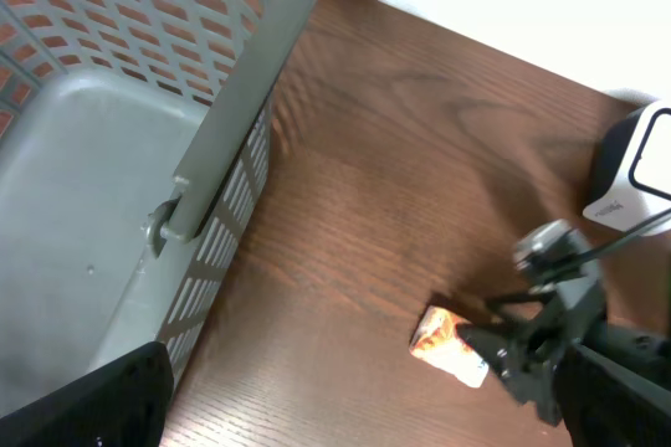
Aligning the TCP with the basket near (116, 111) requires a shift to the left.
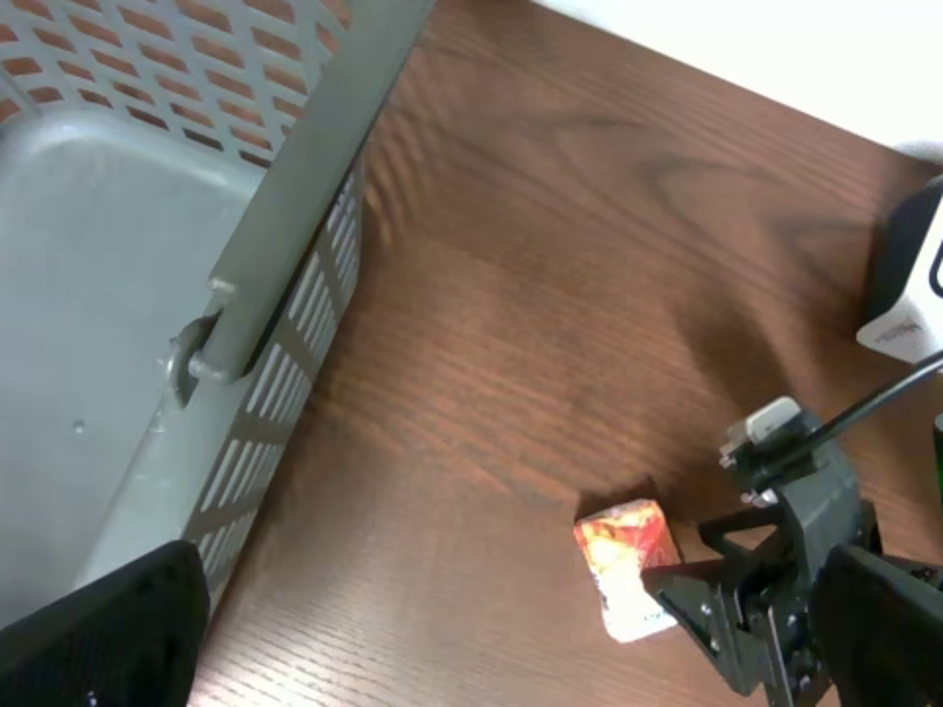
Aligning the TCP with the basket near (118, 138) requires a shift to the left.
